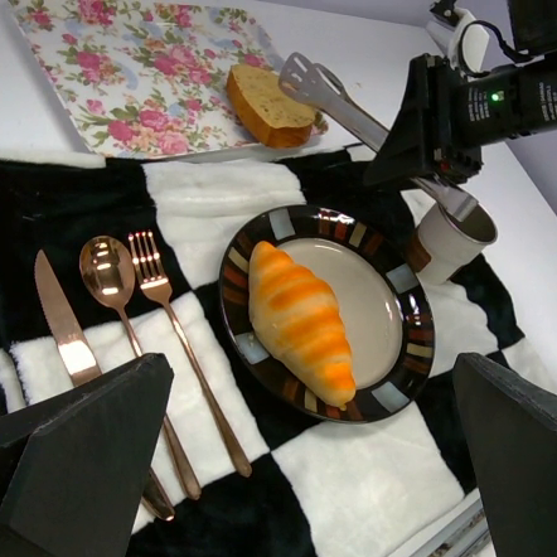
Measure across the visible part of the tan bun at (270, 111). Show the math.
Real size ≈ 11.3 cm
Edge pixels: (229, 72), (304, 143)
Size in the image = √((304 − 229)² + (143 − 72)²) = 103 px
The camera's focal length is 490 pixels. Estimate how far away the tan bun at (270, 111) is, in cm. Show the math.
Distance = focal length × real size ÷ size in the image = 490 × 11.3 ÷ 103 = 53.8 cm
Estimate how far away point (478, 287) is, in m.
0.585
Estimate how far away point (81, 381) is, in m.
0.336
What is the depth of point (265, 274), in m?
0.412
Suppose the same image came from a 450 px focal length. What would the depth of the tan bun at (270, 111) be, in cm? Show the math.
Distance = focal length × real size ÷ size in the image = 450 × 11.3 ÷ 103 = 49.4 cm
